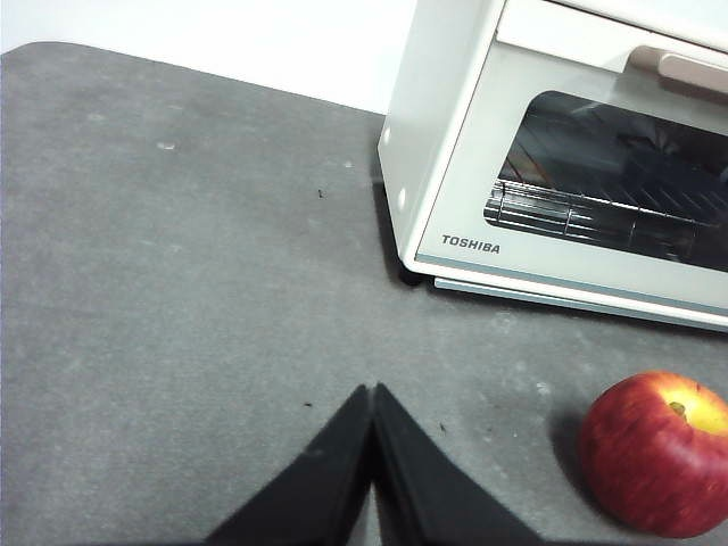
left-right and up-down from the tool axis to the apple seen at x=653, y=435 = right: 12 centimeters; down: 8 centimeters
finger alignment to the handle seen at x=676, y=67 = right: 15 centimeters; up: 8 centimeters
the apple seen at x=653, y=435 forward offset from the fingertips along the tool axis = 9 centimeters
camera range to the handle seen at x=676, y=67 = 26 centimeters
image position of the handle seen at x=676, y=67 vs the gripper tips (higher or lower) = higher
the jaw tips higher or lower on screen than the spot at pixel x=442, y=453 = higher
